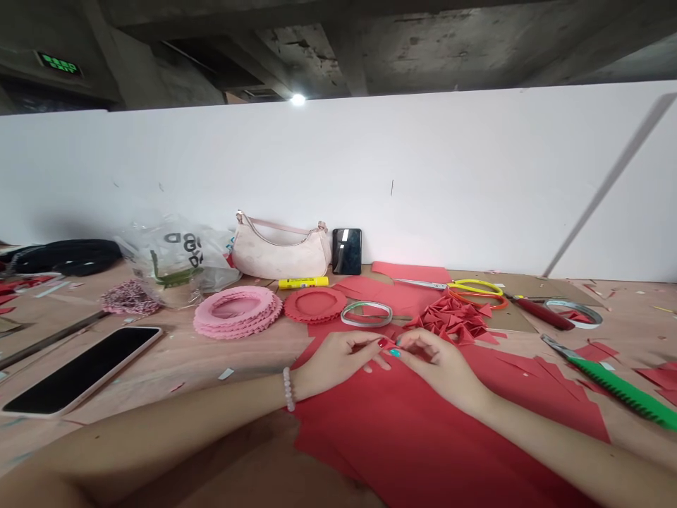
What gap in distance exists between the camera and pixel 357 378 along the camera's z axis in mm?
294

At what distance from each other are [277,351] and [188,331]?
18.4cm

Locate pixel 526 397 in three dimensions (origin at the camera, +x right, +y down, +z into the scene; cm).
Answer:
(23.7, 24.0, 27.5)

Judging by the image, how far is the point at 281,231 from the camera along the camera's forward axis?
0.617 metres

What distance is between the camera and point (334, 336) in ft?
0.943

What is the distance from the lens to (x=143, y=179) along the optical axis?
2.081 ft

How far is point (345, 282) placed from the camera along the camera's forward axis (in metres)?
0.549

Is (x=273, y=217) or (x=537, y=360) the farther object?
(x=273, y=217)

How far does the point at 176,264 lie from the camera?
1.430ft

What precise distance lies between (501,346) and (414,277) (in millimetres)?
245

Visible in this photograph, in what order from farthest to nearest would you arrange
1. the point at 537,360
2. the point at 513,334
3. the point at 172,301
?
the point at 172,301 → the point at 513,334 → the point at 537,360

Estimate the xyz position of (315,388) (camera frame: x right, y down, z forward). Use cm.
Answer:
(-2.5, 19.9, 25.0)

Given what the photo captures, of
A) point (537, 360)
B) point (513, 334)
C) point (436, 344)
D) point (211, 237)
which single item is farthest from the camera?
point (211, 237)

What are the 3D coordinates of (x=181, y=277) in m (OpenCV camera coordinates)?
(-0.293, 0.059, 0.426)

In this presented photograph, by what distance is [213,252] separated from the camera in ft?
1.668

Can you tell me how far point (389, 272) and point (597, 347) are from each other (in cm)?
39.3

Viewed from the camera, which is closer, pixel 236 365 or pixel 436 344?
pixel 436 344

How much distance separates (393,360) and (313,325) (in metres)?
0.163

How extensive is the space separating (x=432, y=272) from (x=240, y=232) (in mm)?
495

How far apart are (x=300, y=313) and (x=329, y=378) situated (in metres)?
0.182

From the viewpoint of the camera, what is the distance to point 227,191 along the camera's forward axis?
605 mm

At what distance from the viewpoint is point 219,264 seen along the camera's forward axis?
523 millimetres

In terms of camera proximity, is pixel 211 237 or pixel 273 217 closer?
pixel 211 237
